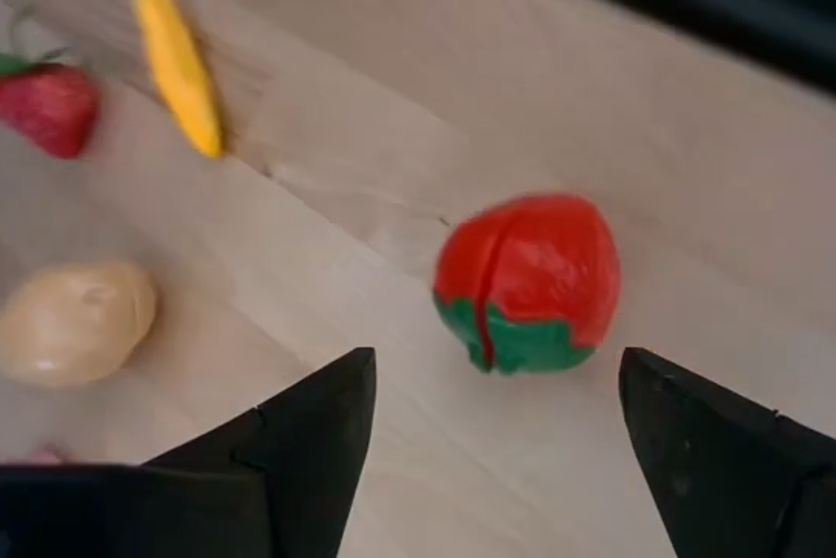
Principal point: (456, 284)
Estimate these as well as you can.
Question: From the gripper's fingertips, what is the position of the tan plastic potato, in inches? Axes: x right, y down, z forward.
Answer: (-5.5, -0.2, 2.2)

